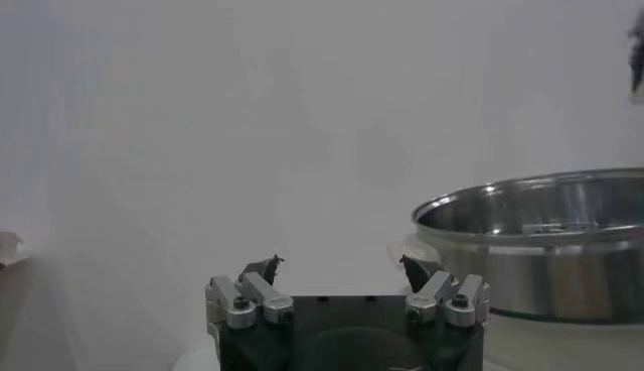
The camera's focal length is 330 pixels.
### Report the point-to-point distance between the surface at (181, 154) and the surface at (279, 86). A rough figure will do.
23 cm

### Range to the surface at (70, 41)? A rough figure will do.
58 cm

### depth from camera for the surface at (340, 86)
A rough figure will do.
65 cm

